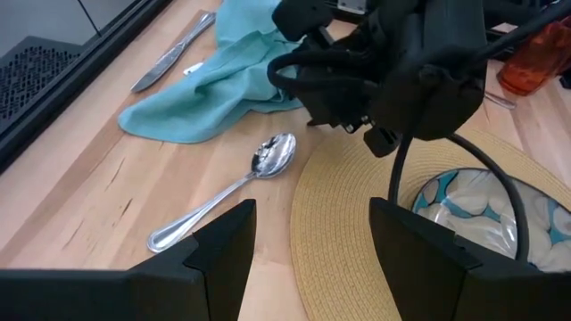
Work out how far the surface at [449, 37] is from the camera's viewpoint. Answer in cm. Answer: 15.0
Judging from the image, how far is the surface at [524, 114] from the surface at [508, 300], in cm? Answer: 51.8
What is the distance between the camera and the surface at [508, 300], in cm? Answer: 4.8
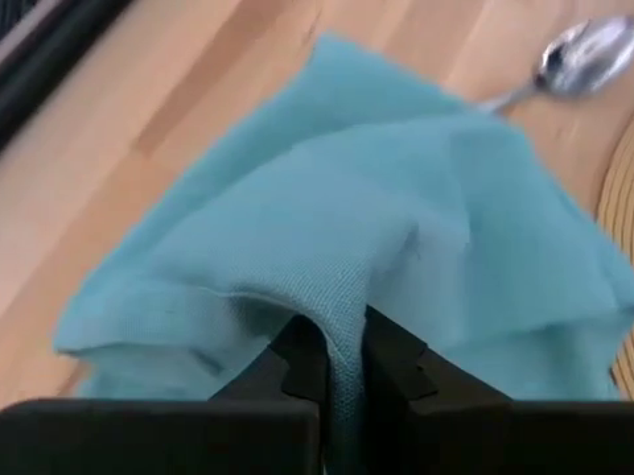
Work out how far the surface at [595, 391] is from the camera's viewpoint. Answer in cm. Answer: 21.7
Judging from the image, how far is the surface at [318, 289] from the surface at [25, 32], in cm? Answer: 23.3
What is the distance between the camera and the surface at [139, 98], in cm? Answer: 23.2
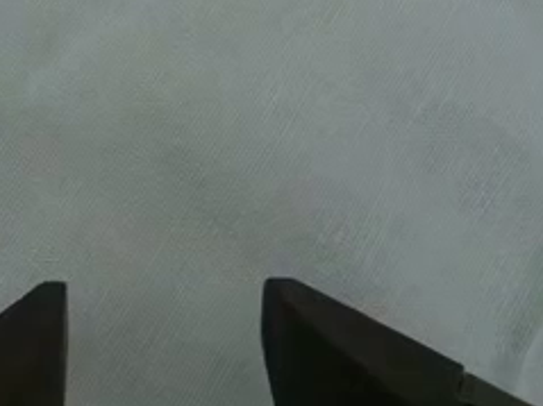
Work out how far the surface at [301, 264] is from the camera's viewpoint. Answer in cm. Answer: 12.8
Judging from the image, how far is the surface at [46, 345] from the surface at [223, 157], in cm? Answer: 5.5
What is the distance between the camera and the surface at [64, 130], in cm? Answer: 12.1
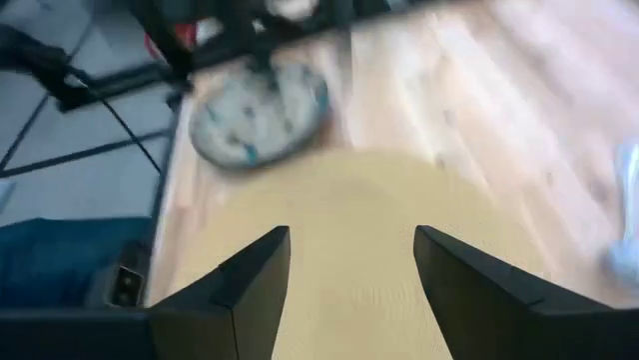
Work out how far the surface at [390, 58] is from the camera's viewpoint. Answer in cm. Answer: 51.7
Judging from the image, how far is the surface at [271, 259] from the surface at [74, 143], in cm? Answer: 241.9
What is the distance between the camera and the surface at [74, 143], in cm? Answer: 196.1
